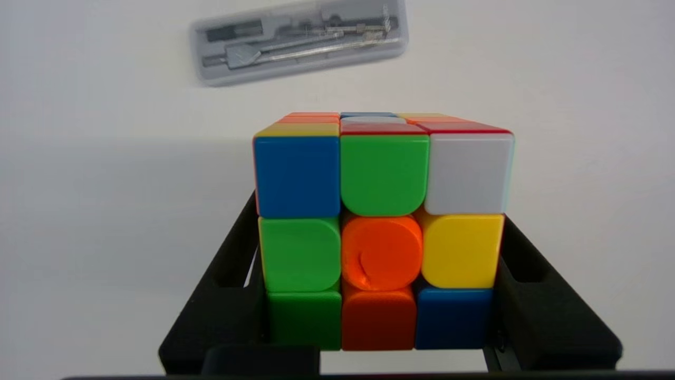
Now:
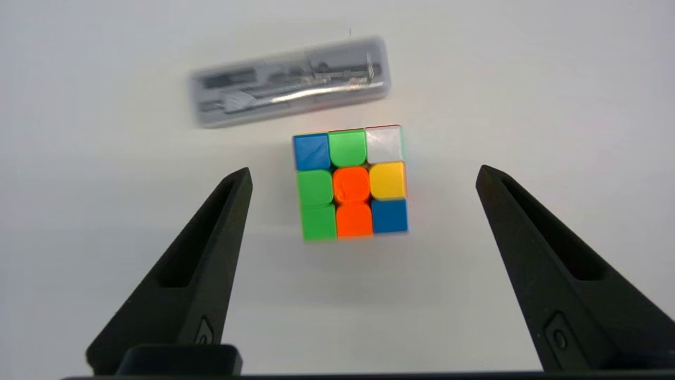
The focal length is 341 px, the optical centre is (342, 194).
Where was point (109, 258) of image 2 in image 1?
[107, 222]
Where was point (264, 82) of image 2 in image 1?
[272, 35]
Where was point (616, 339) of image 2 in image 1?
on the gripper
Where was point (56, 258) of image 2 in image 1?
[52, 221]
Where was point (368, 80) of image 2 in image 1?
[383, 35]
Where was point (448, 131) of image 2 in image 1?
[467, 93]
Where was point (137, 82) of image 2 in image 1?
[137, 35]
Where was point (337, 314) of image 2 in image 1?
hidden
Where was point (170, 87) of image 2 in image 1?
[171, 41]
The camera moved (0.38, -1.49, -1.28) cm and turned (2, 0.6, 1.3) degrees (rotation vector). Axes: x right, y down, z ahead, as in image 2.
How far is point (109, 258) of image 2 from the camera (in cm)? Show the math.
Match in image 1: (107, 222)
Lens distortion: small
Corrected for the turn = (107, 222) rotated by (-2, -0.6, -1.3) degrees = (102, 240)
Disparity in y = 240 - 258 = -18 px
Pixels from centre = 240 - 194 = 46 px
Depth = (focal length * move down - pixels from centre * move ahead) / disparity = (341 * (-1.49) - 46 * (-1.28)) / (-18) = (-508.09 - (-58.88)) / (-18) = -449.21 / (-18) = 25.0 cm
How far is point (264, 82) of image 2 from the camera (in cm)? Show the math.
Match in image 1: (272, 35)
Lens distortion: small
Corrected for the turn = (272, 35) rotated by (-2, -0.6, -1.3) degrees = (266, 51)
Disparity in y = 51 - 82 = -31 px
Pixels from centre = 51 - 194 = -143 px
Depth = (focal length * move down - pixels from centre * move ahead) / disparity = (341 * (-1.49) - (-143) * (-1.28)) / (-31) = (-508.09 - 183.04) / (-31) = -691.13 / (-31) = 22.3 cm
